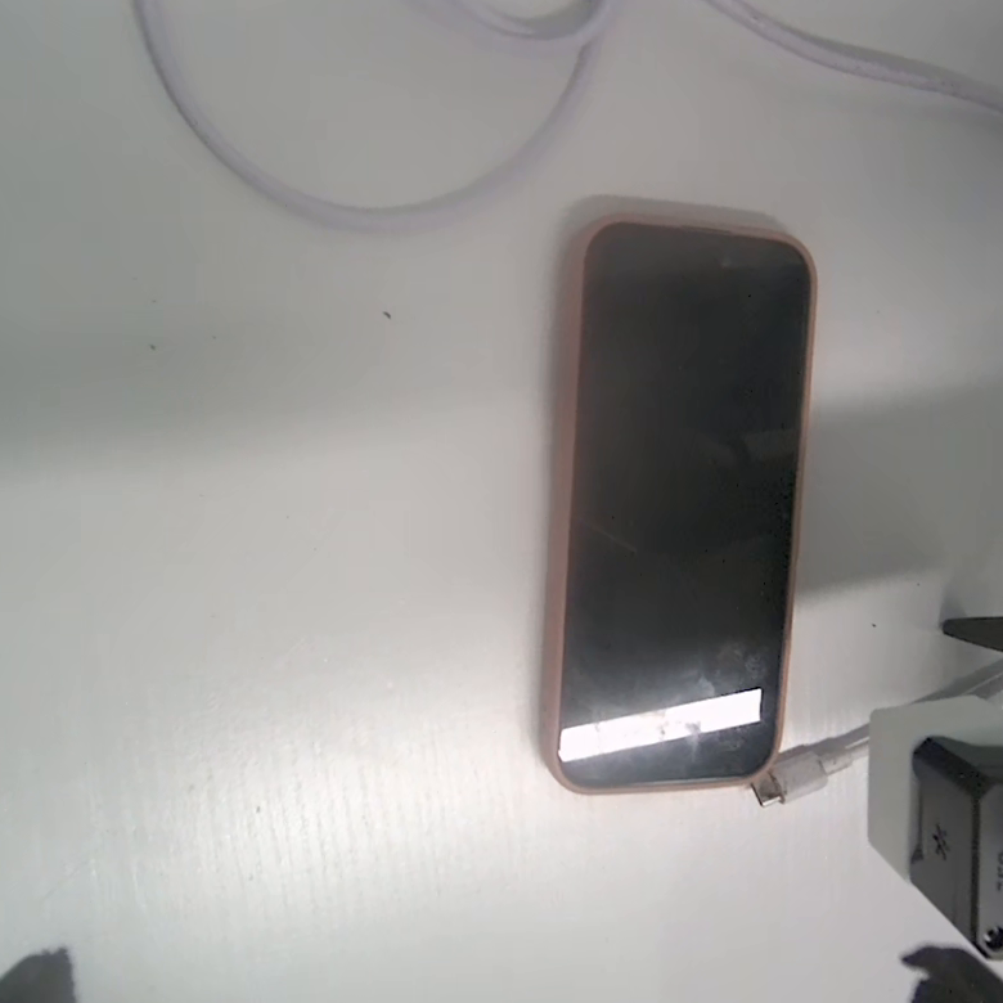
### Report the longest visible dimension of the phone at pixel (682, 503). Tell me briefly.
End to end, the phone at pixel (682, 503) spans about 15.0 cm.

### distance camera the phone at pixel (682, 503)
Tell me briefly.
The range from the camera to the phone at pixel (682, 503) is 24.2 cm.

